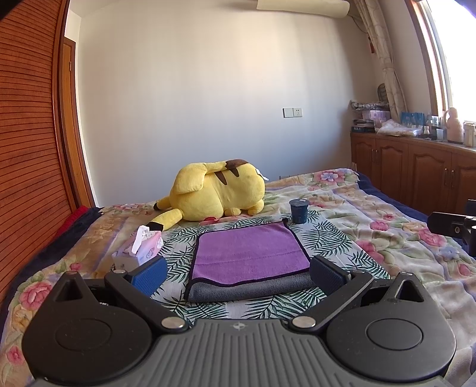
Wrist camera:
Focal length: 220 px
> The tissue box at pixel [141, 249] stays where it is. Does the yellow plush toy need to move up or down in the image to get there?
Down.
> Direction check: does moving the yellow plush toy to the tissue box at pixel [141, 249] mean going left or right in the image?
Left.
> Measured against the leaf-print cloth at pixel [324, 238], does the purple towel at pixel [248, 253] sit left or right in the frame?
Left.
> The tissue box at pixel [141, 249] is the target. Which way does the dark blue cup have to move in the image to reach it, right or left?
Left.
> Looking at the gripper camera image, is the yellow plush toy wider than 30 centimeters? True or false?
False.
